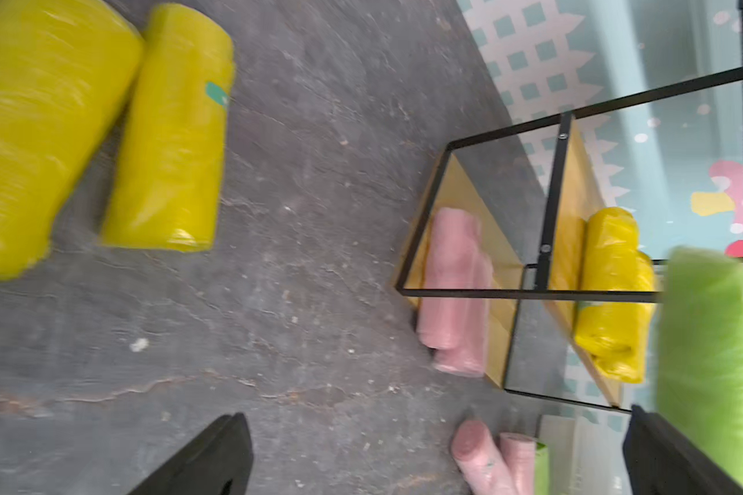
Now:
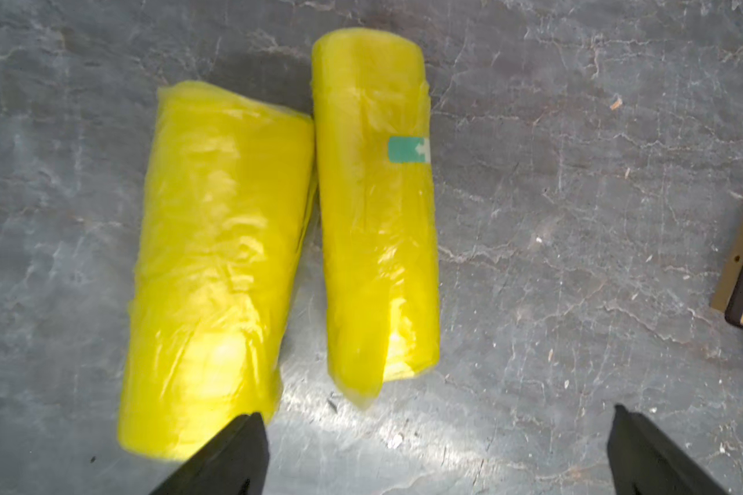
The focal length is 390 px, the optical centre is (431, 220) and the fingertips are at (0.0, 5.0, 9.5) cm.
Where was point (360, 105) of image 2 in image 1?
[188, 51]
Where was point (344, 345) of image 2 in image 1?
[132, 211]
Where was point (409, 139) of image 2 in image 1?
[219, 89]
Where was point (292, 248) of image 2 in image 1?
[102, 124]
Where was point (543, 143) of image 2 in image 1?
[298, 146]
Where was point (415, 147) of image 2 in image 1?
[221, 96]
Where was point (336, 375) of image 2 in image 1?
[120, 234]
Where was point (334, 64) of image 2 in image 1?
[173, 20]
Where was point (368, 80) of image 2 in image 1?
[197, 40]
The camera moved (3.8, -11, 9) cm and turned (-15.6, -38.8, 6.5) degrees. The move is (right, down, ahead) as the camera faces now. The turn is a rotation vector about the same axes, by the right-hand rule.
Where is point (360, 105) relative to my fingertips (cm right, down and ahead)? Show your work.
Same point in image 1: (188, 51)
Lens distortion: small, but non-square pixels can throw off triangulation
Depth by eye: about 15.4 cm
Right of the camera: about -2.8 cm
Down from the camera: about -4.3 cm
From the fingertips = (right, down, depth) - fingertips = (-2.8, -4.3, 15.4) - (0.0, 5.0, 9.5) = (-2.8, -9.3, 5.9) cm
Would the fingertips close on that exact spot? no
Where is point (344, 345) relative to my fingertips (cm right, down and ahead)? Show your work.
Same point in image 1: (132, 211)
Lens distortion: small
Corrected for the turn = (132, 211) rotated by (15.6, 38.8, -6.5) degrees = (432, 126)
Parallax in y = 126 - 345 = -219 px
Pixels from centre = 126 - 220 = -94 px
Depth = (focal length * move down - pixels from centre * move ahead) / parallax = (390 * (-11) - (-94) * 9) / (-219) = (-4290 - (-846)) / (-219) = -3444 / (-219) = 15.7 cm
Right of the camera: about -3.5 cm
Down from the camera: about 4.7 cm
From the fingertips = (right, down, depth) - fingertips = (-3.5, 4.7, 15.7) - (0.0, 5.0, 9.5) = (-3.5, -0.3, 6.2) cm
Would the fingertips close on that exact spot? no
